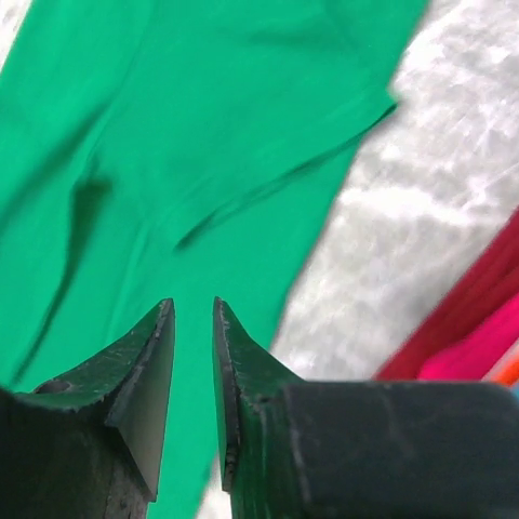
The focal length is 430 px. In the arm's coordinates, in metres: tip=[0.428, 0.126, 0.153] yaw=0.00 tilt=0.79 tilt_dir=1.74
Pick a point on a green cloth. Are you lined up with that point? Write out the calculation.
Green cloth: at (167, 146)
Going straight down, the gripper lands at: (236, 265)
Offset right in the image ≈ -0.045 m
Offset up in the image ≈ 0.077 m
Image right, in the arm's axes = (cos(yaw), sin(yaw)) = (cos(0.00), sin(0.00)) = (1.000, 0.000)
Image up, in the arm's axes = (-sin(yaw), cos(yaw)) = (0.000, 1.000)
Move = offset right × image right + offset up × image up = -0.045 × (1.000, 0.000) + 0.077 × (0.000, 1.000) = (-0.045, 0.077) m
New position = tip + move = (0.428, 0.126) + (-0.045, 0.077) = (0.383, 0.203) m
Distance to move = √((-0.045)² + 0.077²) = 0.089 m
Lined up (within 0.02 m)? 0.089 ≥ 0.02, so no
